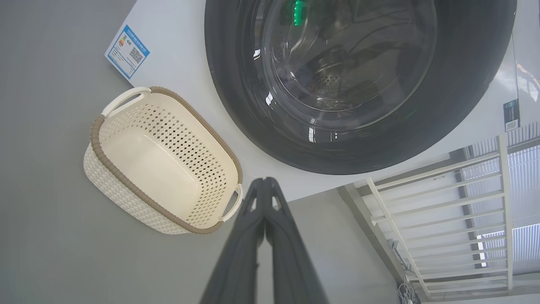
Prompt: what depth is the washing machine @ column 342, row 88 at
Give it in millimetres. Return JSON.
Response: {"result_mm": 406}

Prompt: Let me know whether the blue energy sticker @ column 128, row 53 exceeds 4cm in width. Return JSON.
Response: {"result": true}

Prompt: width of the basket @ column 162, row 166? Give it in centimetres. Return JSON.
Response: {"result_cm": 28.2}

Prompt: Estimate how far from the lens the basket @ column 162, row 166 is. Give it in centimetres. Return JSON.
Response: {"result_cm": 49.8}

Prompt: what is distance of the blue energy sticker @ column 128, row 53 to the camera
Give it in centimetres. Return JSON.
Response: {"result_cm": 43.3}

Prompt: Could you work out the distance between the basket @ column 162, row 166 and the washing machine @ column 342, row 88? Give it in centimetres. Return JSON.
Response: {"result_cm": 44.8}

